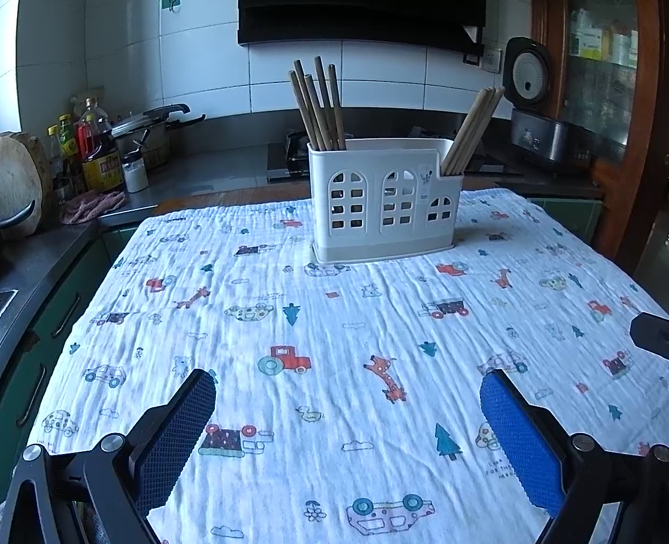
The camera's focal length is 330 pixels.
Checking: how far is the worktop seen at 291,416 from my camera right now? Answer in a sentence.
The worktop seen at 291,416 has a depth from the camera of 23.4 cm.
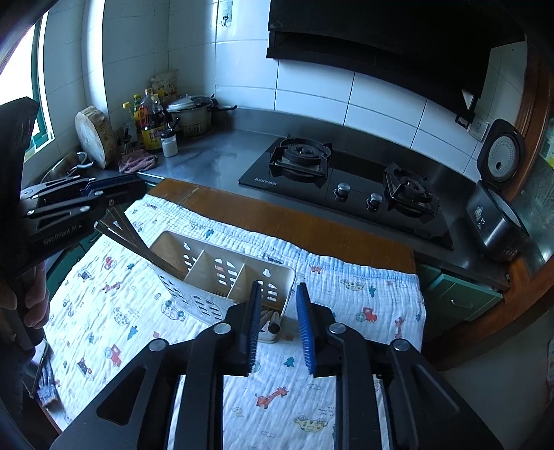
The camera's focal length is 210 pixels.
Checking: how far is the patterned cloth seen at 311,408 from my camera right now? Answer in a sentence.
The patterned cloth seen at 311,408 has a depth from the camera of 24.0 cm.
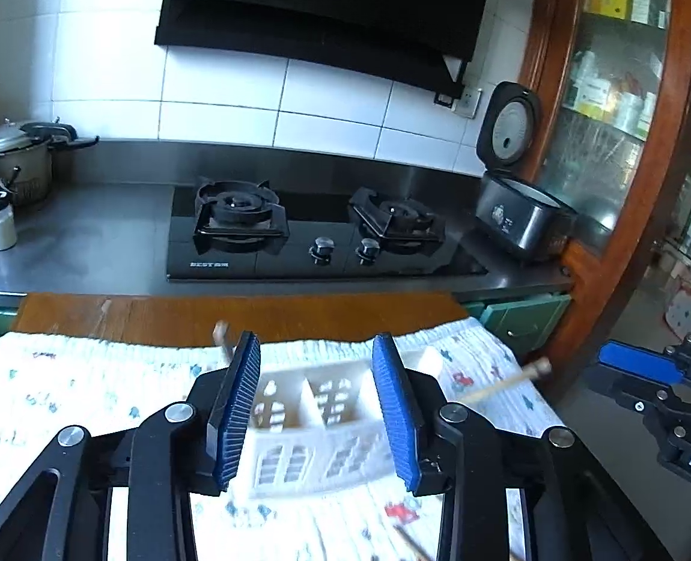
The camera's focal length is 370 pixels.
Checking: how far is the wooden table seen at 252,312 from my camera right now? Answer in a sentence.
The wooden table seen at 252,312 has a depth from the camera of 56.3 cm.
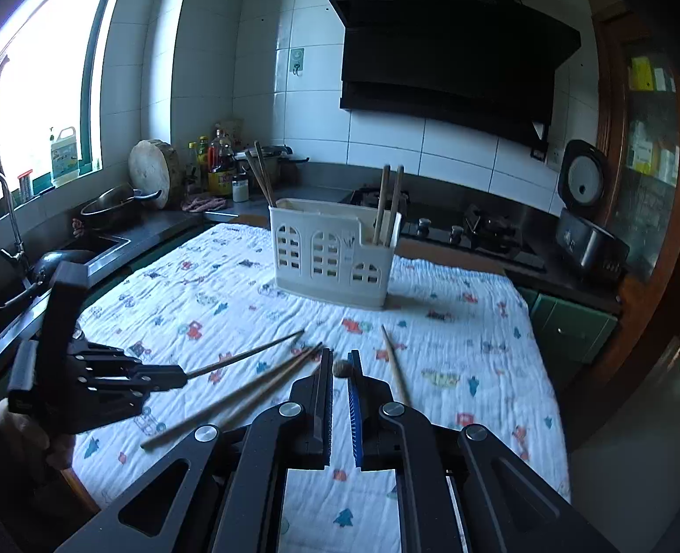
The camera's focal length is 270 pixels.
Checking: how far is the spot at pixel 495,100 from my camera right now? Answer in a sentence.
The spot at pixel 495,100 has a depth from the camera of 76.6 cm.
